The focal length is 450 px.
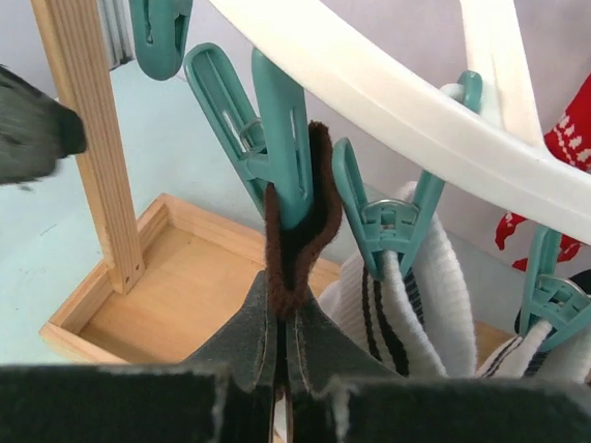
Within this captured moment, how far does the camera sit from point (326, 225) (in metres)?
0.122

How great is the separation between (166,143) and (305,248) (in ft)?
2.268

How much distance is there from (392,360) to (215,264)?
0.487 meters

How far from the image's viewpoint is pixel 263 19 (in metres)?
0.086

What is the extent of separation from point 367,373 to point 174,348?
1.611 ft

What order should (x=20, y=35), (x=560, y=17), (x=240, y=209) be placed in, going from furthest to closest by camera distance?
1. (x=20, y=35)
2. (x=240, y=209)
3. (x=560, y=17)

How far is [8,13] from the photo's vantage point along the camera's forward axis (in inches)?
28.24

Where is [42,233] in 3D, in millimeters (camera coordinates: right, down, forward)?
(-351, 17, 608)

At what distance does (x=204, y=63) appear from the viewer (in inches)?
4.54

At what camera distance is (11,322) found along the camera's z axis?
1.712 feet

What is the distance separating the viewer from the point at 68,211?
0.637 metres

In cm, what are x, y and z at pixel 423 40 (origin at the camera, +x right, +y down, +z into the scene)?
(15.7, -22.2, 55.4)

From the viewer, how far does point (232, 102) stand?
0.391ft

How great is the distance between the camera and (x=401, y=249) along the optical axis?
0.424 ft

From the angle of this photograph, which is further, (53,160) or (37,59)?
(37,59)

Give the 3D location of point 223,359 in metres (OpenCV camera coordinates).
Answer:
(-0.013, 0.024, 0.077)

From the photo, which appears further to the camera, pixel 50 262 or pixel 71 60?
pixel 50 262

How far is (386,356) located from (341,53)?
0.092 metres

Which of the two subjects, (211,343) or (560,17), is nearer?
(211,343)

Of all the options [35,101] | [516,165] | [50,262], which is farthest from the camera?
[50,262]

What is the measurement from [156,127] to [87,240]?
0.258 metres

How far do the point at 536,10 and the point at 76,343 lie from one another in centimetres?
58.2

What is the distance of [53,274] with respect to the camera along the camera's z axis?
0.569 meters
